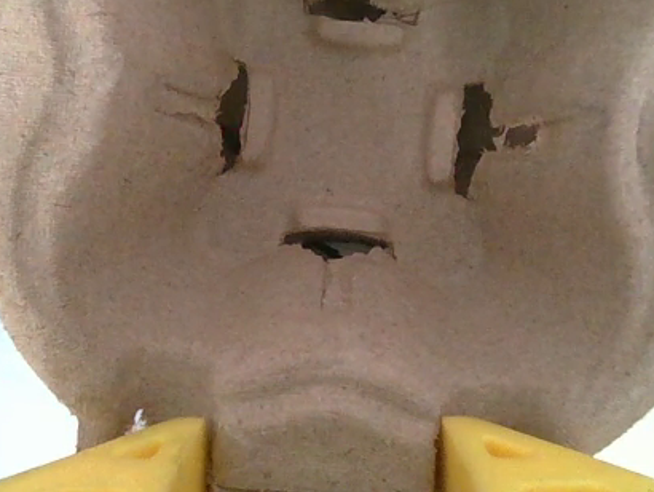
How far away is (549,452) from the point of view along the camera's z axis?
0.079m

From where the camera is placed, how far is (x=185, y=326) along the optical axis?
0.321 ft

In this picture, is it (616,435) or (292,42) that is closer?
(616,435)

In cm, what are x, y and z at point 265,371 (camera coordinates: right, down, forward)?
(-0.9, 1.8, 9.0)

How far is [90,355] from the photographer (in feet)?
0.289

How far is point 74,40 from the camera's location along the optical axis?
8.5 cm

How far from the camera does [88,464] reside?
3.03 inches

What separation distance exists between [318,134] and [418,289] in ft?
0.121

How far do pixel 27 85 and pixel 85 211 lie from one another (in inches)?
0.74

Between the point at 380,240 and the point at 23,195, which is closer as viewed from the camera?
the point at 23,195

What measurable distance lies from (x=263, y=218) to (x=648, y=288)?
67 millimetres

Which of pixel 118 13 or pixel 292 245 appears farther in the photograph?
pixel 292 245

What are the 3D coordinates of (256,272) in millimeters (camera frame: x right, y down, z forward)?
(-13, 5, 113)

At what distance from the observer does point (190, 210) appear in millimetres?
115

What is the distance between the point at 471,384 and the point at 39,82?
0.075 meters

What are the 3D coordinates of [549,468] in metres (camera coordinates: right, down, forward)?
(0.026, 0.026, 0.075)

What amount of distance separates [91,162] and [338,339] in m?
0.044

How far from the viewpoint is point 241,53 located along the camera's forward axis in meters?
0.119

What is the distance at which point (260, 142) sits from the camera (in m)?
0.122

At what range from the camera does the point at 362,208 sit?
0.126m

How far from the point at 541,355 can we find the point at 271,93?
69 millimetres
